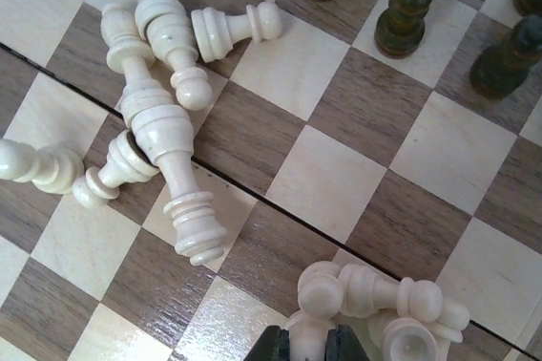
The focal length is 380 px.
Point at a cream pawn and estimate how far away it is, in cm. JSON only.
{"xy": [162, 20], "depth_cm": 11.2}
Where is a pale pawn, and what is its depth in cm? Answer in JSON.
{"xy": [52, 167], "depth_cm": 11.7}
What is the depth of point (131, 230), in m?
0.127
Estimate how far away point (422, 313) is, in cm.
9.6
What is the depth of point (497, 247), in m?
0.117
